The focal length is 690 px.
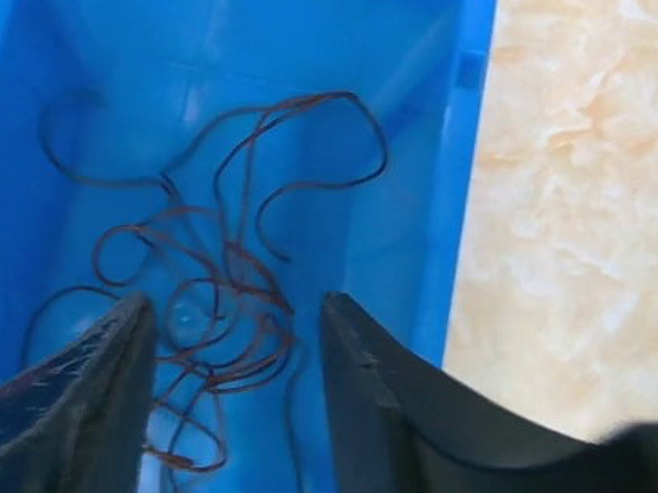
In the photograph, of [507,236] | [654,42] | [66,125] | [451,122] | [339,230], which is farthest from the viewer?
[654,42]

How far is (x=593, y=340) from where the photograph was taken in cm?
32.5

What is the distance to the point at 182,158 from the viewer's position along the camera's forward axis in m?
0.297

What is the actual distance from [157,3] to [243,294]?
4.87 inches

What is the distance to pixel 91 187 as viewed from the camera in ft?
0.949

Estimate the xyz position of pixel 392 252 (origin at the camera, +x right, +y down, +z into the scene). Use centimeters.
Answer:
(2.0, 0.2, 23.2)

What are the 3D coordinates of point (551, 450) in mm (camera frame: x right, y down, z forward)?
(21, 19, 69)

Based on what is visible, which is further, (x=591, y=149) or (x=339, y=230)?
(x=591, y=149)

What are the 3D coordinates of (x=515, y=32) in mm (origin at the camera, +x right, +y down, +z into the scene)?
(88, -103, 335)

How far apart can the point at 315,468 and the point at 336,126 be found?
0.145 metres

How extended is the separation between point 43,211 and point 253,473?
0.448ft

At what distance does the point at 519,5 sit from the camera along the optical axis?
1.105 feet

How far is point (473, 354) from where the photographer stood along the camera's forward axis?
12.39 inches

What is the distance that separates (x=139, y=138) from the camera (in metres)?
0.295

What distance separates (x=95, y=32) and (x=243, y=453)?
0.596ft

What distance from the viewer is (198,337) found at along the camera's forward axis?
291 mm

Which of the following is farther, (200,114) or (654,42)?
(654,42)

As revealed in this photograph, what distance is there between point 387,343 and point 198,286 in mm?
194

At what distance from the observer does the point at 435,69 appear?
0.221 metres

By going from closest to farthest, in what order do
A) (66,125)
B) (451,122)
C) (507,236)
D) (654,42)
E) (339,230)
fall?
(451,122), (66,125), (339,230), (507,236), (654,42)

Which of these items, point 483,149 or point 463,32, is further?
point 483,149

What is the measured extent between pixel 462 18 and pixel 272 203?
124 millimetres

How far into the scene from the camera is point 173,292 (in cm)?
29.1
